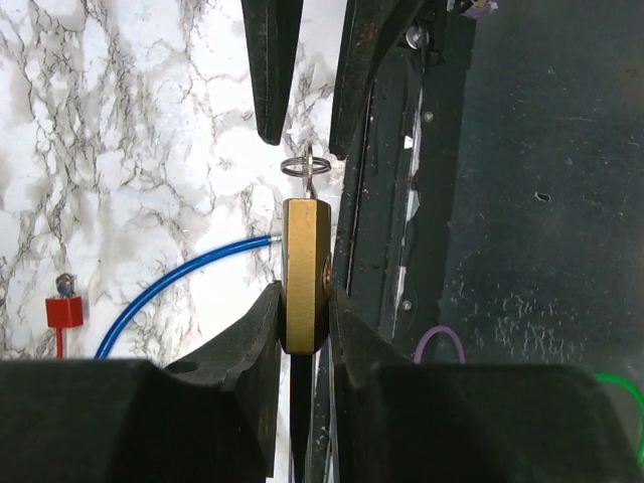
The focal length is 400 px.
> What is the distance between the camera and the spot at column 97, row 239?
Roughly 425 millimeters.
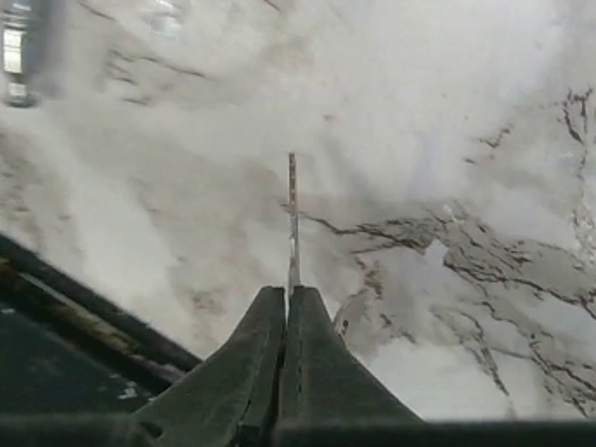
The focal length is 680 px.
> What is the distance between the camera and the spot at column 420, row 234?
Roughly 184 millimeters.
